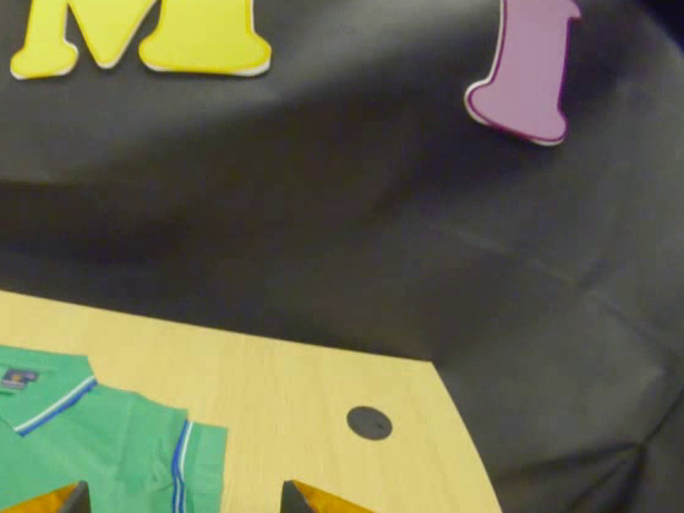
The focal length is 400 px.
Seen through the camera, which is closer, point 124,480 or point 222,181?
point 124,480

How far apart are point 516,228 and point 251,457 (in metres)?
0.432

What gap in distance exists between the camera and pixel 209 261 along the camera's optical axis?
47.1 centimetres

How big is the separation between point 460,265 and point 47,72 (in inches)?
23.16

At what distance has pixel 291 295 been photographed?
1.648 feet

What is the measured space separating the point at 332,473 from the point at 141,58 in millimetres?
532

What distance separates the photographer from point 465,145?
43.3 cm

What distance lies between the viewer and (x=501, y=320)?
51.9 cm

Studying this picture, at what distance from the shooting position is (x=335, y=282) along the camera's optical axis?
0.501m

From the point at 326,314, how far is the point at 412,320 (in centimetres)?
12.3

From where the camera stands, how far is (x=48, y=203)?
15.83 inches

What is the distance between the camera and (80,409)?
0.858 feet

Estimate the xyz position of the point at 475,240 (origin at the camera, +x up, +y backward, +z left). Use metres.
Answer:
(0.028, -0.487, -0.176)

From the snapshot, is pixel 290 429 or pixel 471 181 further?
pixel 471 181

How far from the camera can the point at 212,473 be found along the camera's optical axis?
262 mm

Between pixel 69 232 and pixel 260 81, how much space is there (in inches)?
12.99

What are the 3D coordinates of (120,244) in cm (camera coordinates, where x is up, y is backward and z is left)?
(2.5, -44.3, 27.8)

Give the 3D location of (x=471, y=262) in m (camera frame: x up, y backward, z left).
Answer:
(-0.002, -0.499, -0.174)

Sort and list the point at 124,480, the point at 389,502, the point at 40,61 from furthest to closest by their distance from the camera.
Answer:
the point at 40,61, the point at 389,502, the point at 124,480

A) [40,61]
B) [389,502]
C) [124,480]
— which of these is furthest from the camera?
[40,61]

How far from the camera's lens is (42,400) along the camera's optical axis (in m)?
0.248

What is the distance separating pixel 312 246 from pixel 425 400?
0.842 ft

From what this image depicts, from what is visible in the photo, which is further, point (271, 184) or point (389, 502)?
point (271, 184)
